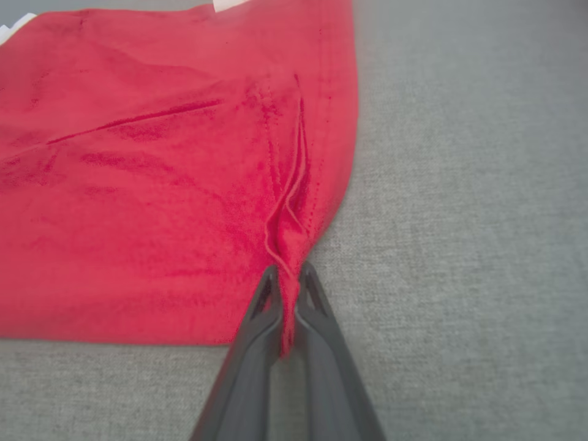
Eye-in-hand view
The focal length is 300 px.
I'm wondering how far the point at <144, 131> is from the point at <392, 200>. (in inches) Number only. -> 4.5
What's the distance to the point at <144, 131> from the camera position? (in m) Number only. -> 0.140
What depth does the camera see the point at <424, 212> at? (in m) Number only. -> 0.105
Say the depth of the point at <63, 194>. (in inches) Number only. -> 5.2
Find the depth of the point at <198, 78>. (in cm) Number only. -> 15.4
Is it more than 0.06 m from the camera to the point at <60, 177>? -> Yes
